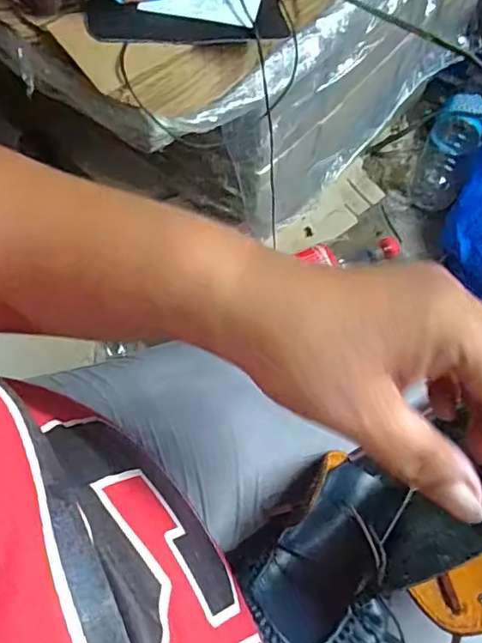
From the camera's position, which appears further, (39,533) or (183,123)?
(183,123)

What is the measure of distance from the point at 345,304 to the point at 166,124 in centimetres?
29.4

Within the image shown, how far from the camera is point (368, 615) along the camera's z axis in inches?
11.73

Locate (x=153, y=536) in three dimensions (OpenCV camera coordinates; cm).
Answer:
(-3.6, 8.9, 23.2)

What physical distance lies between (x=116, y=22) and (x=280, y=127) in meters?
0.172

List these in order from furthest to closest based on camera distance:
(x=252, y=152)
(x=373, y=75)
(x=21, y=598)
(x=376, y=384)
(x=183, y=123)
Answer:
(x=373, y=75) > (x=252, y=152) > (x=183, y=123) > (x=376, y=384) > (x=21, y=598)

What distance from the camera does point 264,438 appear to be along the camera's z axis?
347 mm

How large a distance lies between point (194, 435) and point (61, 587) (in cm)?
19.3

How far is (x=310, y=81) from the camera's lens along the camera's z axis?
502 mm

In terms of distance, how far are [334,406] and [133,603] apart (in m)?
0.099

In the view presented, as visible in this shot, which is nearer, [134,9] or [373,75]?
[134,9]

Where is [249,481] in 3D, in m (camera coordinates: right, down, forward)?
(0.005, 0.099, 0.349)

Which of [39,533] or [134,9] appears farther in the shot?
[134,9]

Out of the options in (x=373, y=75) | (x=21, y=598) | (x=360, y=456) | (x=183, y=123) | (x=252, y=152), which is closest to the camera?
(x=21, y=598)

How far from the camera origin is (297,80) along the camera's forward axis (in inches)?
18.83

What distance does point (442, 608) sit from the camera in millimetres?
287

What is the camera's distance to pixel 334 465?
0.360 metres

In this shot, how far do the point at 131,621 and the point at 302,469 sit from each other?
0.185 metres

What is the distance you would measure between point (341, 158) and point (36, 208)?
0.485m

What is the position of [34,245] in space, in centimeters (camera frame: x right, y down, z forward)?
(-8.2, -3.0, 22.4)

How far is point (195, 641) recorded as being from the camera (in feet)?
0.680

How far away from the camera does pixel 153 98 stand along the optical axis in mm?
435

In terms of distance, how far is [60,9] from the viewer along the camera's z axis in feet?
1.453
